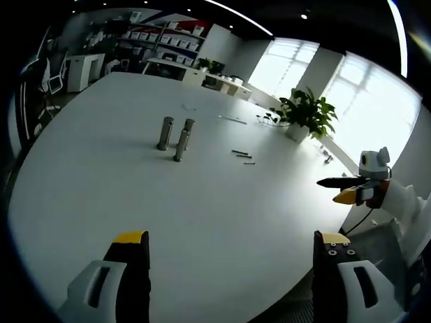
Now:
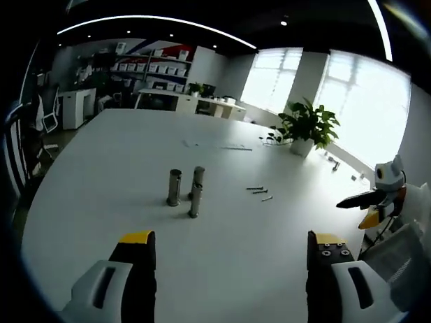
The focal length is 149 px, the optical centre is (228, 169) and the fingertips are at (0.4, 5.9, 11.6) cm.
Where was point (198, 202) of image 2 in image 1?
[183, 147]
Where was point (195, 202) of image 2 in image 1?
[180, 147]
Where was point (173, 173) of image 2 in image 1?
[166, 121]
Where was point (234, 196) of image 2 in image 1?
[218, 154]
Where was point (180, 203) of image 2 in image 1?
[168, 148]
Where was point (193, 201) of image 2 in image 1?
[178, 146]
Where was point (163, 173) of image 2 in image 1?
[158, 125]
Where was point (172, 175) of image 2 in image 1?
[165, 123]
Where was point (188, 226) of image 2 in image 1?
[171, 168]
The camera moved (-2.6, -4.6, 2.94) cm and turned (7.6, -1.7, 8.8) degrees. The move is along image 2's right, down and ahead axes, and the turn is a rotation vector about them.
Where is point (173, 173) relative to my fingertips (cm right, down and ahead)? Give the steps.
Same point in image 1: (166, 121)
Lens distortion: too large to triangulate
Depth ≈ 22.4 cm
Right of the camera ≈ -8.8 cm
Down from the camera ≈ 0.7 cm
From the fingertips = (right, down, depth) - fingertips = (-8.8, 0.7, 22.4) - (0.4, 5.9, 11.6) = (-9.2, -5.2, 10.8) cm
Would closing now pinch that exact spot? no
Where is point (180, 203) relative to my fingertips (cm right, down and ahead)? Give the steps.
Same point in image 1: (168, 148)
Lens distortion: too large to triangulate
Depth ≈ 26.1 cm
Right of the camera ≈ -9.0 cm
Down from the camera ≈ 6.3 cm
From the fingertips = (right, down, depth) - fingertips = (-9.0, 6.3, 26.1) - (0.4, 5.9, 11.6) = (-9.4, 0.4, 14.5) cm
Would closing now pinch that exact spot? no
